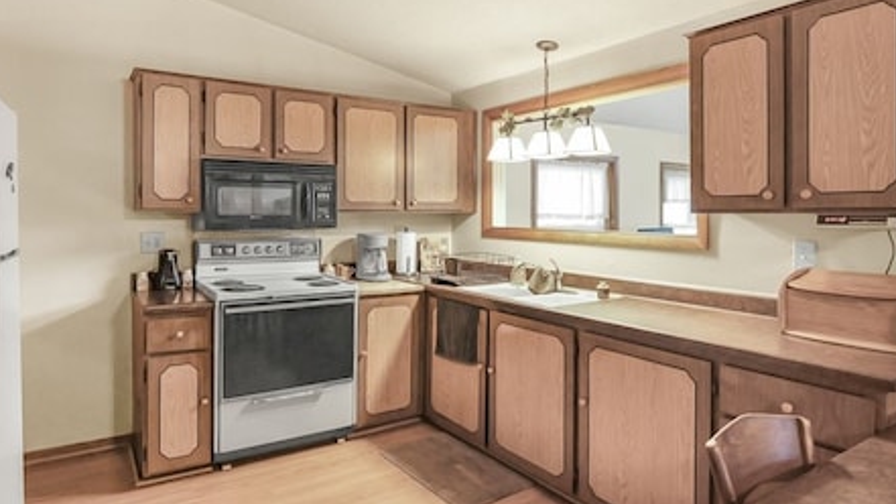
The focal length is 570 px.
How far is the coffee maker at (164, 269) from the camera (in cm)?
311.9
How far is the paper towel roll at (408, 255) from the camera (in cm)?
390.6
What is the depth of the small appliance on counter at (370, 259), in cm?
375.0
